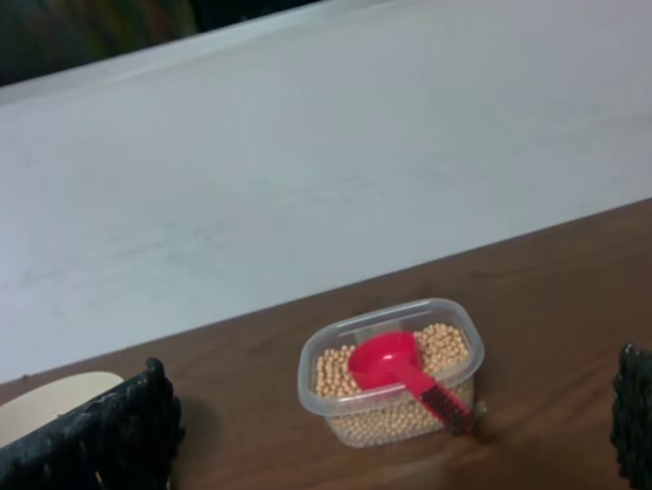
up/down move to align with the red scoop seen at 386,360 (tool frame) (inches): down by 7.3
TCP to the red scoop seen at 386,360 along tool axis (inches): 9.5
